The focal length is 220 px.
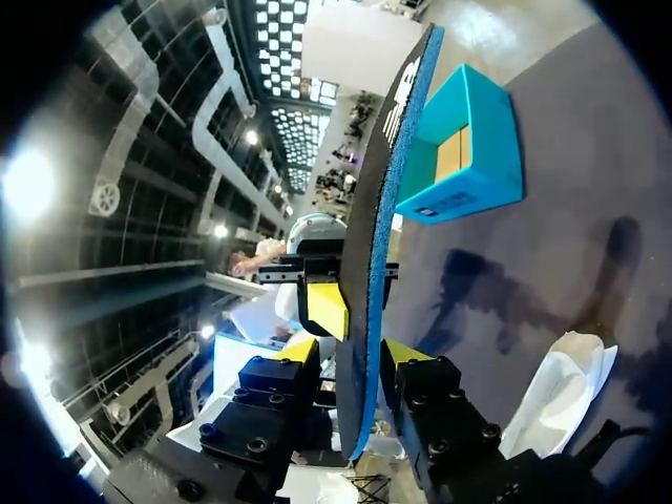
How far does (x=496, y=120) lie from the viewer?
293 mm

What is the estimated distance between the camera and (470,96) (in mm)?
283

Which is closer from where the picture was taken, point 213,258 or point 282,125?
point 213,258

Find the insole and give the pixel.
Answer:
(362, 263)

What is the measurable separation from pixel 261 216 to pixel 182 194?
12.416 ft

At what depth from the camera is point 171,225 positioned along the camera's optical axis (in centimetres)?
411.1

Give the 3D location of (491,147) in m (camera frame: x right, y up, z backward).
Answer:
(0.240, 0.189, -0.287)

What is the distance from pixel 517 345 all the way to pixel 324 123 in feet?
26.78

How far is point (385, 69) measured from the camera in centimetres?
395.6

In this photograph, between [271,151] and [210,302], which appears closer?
[210,302]

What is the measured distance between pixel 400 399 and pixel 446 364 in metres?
0.02

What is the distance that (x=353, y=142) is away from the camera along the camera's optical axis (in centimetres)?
671.3

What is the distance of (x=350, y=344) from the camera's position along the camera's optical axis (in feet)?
0.36

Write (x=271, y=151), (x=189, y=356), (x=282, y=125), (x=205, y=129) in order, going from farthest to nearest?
(x=271, y=151), (x=282, y=125), (x=189, y=356), (x=205, y=129)

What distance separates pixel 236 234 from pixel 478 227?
7950 millimetres

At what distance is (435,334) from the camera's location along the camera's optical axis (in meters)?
0.50

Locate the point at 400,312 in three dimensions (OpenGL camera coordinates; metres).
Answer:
(0.170, -0.186, -0.731)

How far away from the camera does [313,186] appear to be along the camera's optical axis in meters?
7.23
